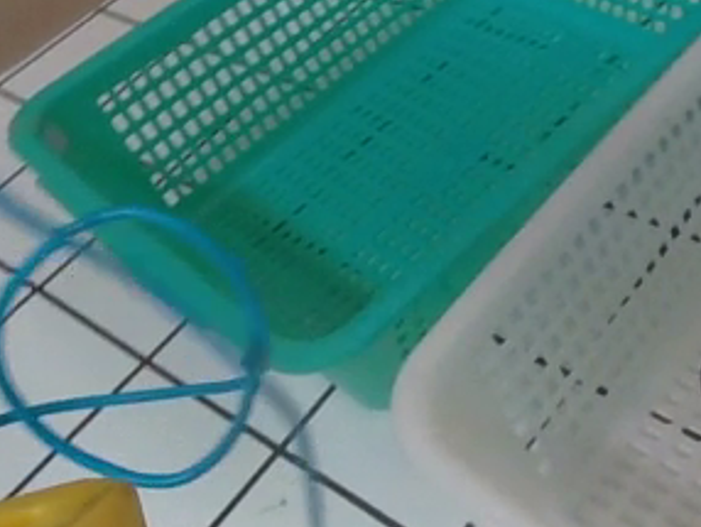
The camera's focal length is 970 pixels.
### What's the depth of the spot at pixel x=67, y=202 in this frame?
The distance between the camera and the spot at pixel x=67, y=202 comes out to 18.3 inches.

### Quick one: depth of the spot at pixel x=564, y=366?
The camera is separated from the spot at pixel x=564, y=366 by 15.7 inches.

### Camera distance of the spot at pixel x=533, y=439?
The range from the camera to the spot at pixel x=533, y=439 is 15.3 inches.

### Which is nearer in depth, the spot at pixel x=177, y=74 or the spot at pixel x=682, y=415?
The nearer to the camera, of the spot at pixel x=177, y=74 and the spot at pixel x=682, y=415, is the spot at pixel x=682, y=415.

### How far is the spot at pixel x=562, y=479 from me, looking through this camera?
From where the picture was taken, the spot at pixel x=562, y=479 is about 16.1 inches away.

